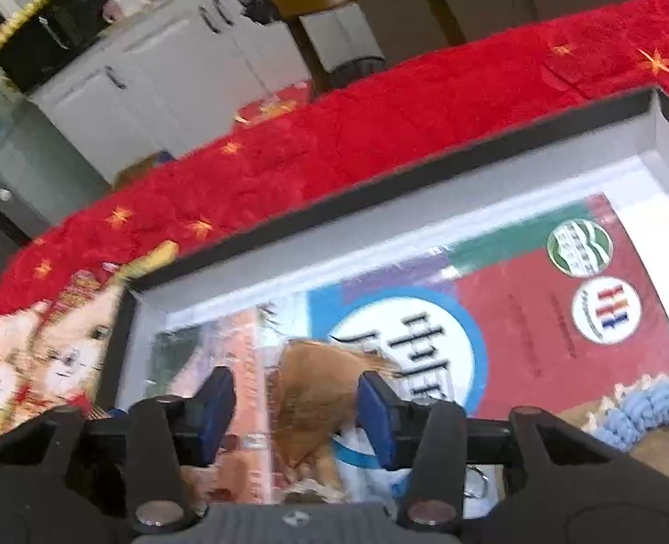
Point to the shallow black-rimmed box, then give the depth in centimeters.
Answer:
(428, 164), 21.2 centimeters

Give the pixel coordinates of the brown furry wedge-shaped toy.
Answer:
(312,401)

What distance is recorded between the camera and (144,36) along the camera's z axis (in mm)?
1385

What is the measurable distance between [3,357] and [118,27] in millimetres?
1445

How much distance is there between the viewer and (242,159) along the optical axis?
359 mm

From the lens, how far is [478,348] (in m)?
0.181

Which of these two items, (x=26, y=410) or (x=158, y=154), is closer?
(x=26, y=410)

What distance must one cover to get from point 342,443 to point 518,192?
5.53 inches

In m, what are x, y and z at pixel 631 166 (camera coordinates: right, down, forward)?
(0.147, -0.050, 0.191)

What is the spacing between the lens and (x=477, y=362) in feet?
0.583

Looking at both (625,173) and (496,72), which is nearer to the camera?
(625,173)

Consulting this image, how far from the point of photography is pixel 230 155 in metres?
0.372

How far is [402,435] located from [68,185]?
2.210 meters

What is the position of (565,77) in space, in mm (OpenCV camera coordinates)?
(155, -127, 262)

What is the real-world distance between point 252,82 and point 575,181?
1.551 m

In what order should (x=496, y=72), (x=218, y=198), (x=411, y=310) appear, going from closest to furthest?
(x=411, y=310) → (x=496, y=72) → (x=218, y=198)

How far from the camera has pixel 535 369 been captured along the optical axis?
0.165 metres

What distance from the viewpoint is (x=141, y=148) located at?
1771 millimetres

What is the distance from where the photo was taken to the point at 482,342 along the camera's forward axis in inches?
7.14
